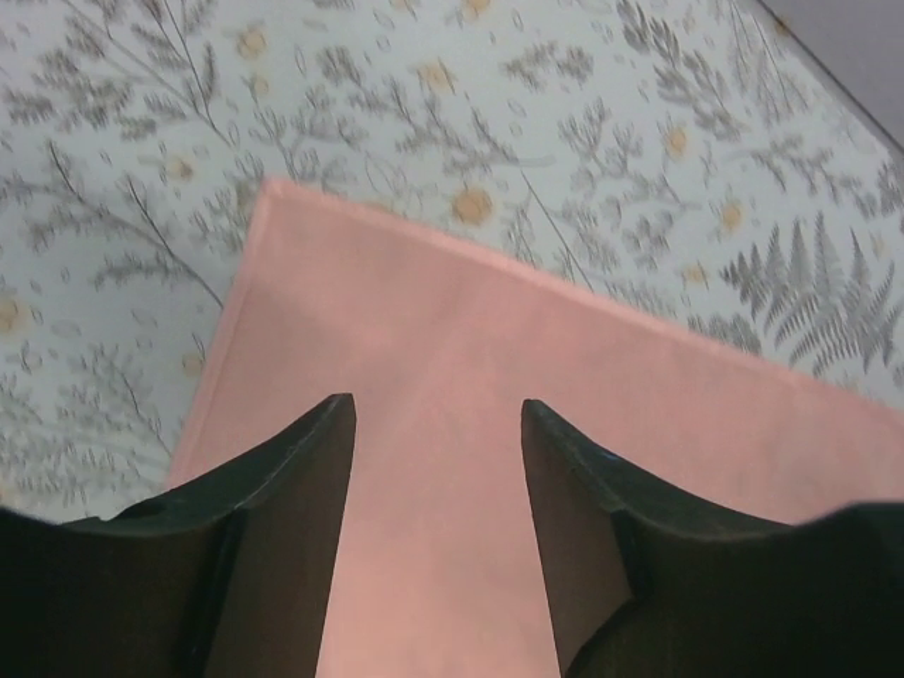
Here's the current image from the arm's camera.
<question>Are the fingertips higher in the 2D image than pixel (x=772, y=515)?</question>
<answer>yes</answer>
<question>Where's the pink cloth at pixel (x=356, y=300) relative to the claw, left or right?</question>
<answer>left</answer>
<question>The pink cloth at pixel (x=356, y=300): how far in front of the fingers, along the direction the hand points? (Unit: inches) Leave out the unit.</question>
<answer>4.4</answer>
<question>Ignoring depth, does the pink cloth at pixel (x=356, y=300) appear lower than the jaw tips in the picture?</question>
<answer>no</answer>
